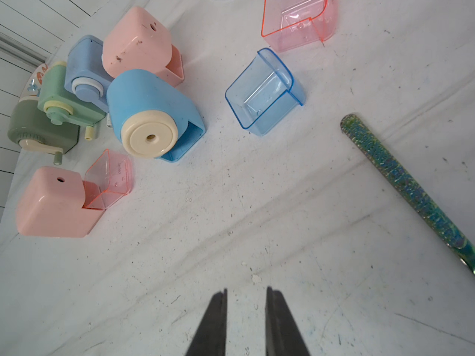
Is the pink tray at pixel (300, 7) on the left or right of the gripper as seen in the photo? Right!
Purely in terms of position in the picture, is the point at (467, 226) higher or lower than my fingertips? In the picture, the point at (467, 226) appears higher than the fingertips.
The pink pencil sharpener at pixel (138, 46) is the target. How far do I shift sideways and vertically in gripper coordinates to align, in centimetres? You'd move 11.7 centimetres left and 7.0 centimetres up.
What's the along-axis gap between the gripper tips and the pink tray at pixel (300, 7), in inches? 9.1 inches in the pointing direction.
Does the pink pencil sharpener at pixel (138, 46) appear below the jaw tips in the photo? No.
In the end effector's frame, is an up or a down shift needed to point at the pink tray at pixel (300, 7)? Go up.
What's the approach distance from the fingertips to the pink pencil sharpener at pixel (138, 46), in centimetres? Close to 22.5 centimetres.
